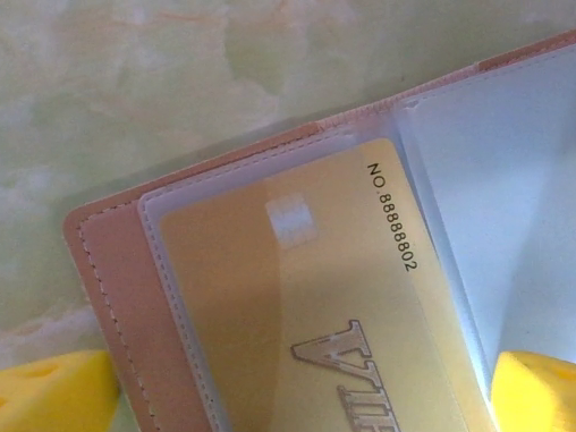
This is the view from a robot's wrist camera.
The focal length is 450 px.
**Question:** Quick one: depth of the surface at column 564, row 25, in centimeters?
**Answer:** 11.8 centimeters

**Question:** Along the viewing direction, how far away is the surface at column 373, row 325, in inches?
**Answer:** 3.7 inches

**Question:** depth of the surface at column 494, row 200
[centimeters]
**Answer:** 9.8 centimeters

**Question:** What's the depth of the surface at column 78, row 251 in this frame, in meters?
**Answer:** 0.098 meters

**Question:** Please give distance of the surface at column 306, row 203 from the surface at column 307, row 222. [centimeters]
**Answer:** 0.4 centimeters

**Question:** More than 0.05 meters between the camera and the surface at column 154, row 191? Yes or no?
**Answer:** yes

